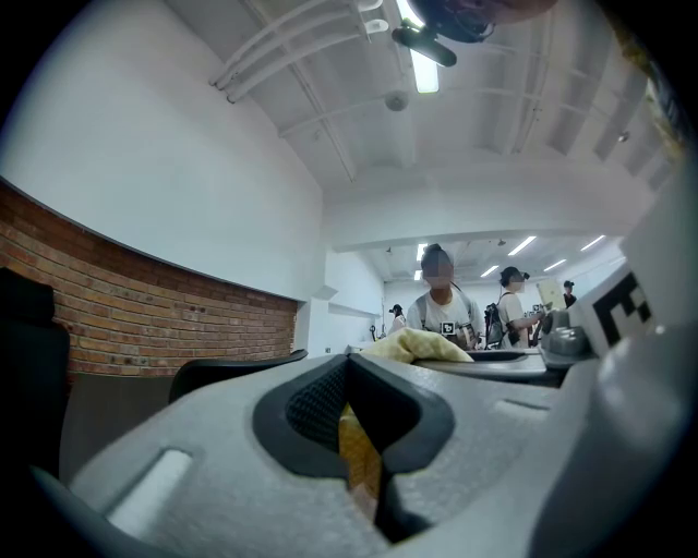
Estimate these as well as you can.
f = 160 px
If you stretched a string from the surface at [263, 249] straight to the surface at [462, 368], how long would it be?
148cm

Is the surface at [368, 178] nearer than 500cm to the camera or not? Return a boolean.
true

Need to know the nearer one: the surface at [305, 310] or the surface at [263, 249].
the surface at [263, 249]

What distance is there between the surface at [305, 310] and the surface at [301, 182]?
155cm

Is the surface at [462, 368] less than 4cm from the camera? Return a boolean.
false

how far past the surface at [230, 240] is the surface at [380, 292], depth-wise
428cm

